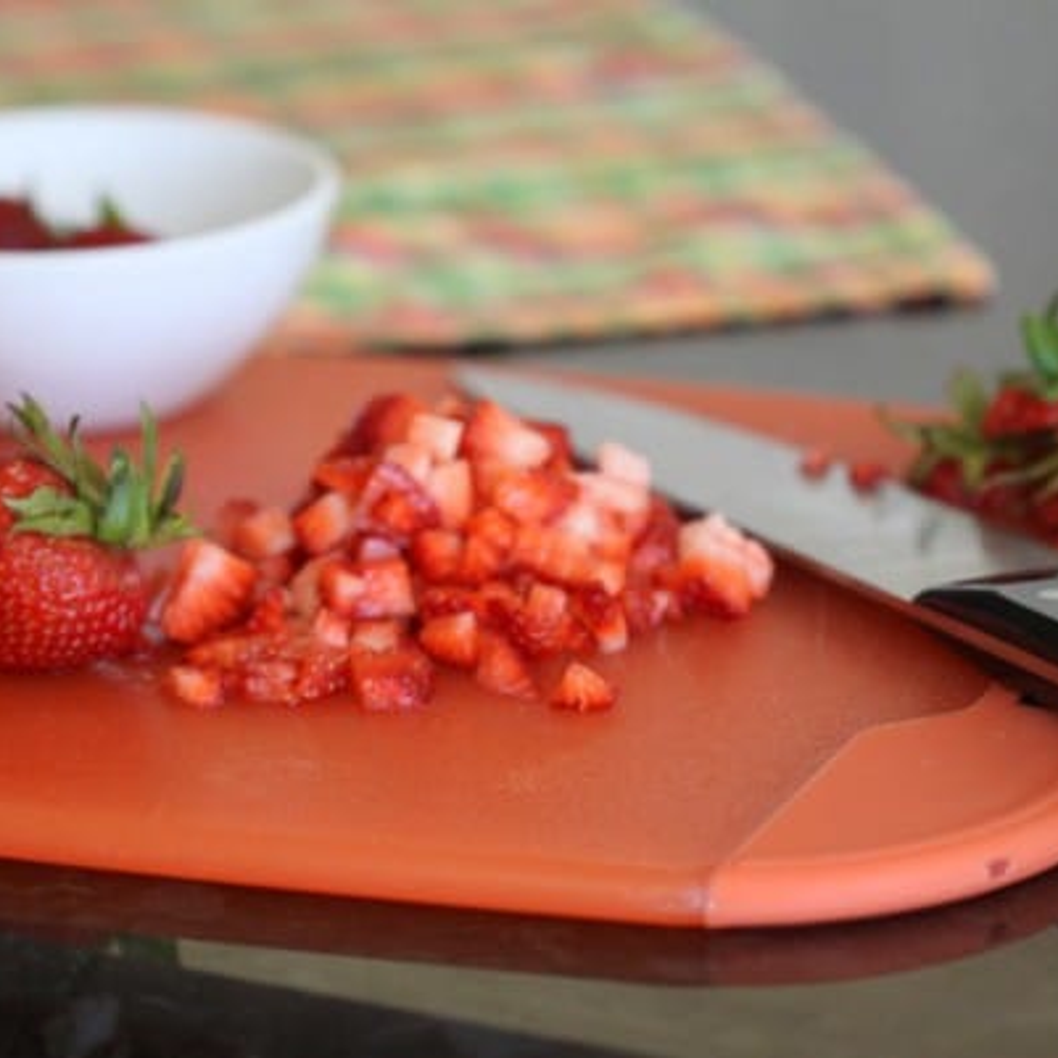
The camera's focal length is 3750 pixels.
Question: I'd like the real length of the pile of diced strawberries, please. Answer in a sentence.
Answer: Measured along its longest side, the pile of diced strawberries is about 10.0 centimeters.

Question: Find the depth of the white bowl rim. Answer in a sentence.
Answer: Measured from the camera, the white bowl rim is 70.2 centimeters away.

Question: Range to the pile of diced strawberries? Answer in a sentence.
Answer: Measured from the camera, the pile of diced strawberries is 63.5 centimeters away.

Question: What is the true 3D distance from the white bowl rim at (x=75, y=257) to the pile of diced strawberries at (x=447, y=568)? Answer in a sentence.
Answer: The white bowl rim at (x=75, y=257) and the pile of diced strawberries at (x=447, y=568) are 11.3 centimeters apart.

